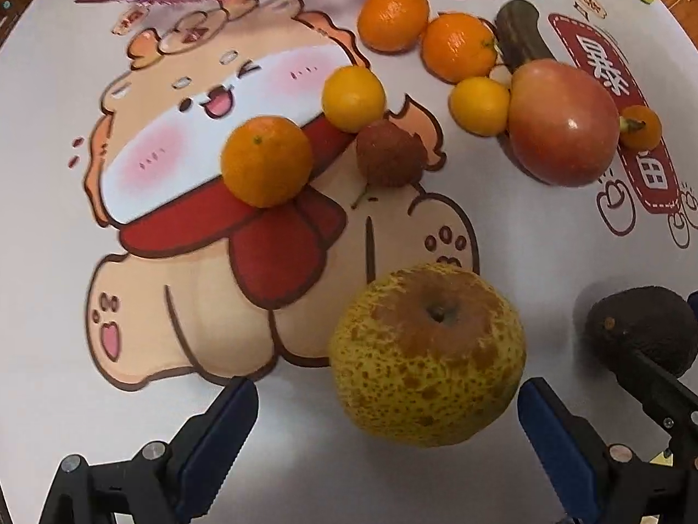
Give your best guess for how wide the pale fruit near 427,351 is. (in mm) 64 millimetres.
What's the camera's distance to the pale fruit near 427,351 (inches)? 3.8 inches.
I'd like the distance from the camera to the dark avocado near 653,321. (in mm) 131 millimetres.
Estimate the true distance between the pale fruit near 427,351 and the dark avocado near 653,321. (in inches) 5.1 inches.
